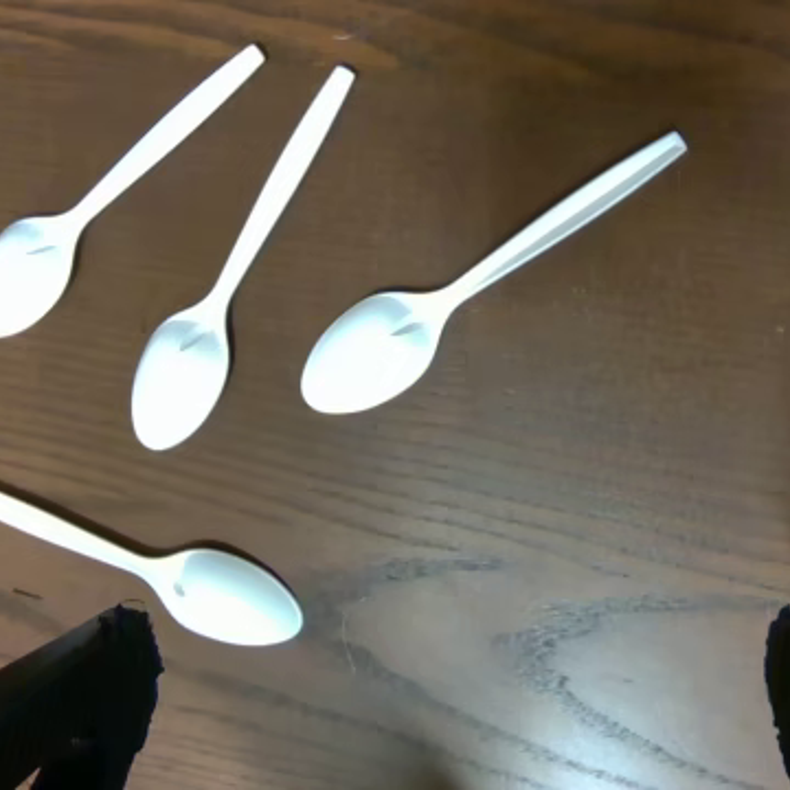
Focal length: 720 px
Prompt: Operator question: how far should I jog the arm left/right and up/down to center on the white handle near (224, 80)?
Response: Left 8.9 cm / up 6.1 cm.

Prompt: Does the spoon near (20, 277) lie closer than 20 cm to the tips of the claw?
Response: No.

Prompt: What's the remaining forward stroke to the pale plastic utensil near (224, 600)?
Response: Approx. 15.4 cm.

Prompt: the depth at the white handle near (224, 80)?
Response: Approx. 27.5 cm.

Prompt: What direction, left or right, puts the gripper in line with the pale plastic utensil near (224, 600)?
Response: Left.

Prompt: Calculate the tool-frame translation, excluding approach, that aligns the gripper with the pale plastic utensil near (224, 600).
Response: Left 9.4 cm / down 13.1 cm.

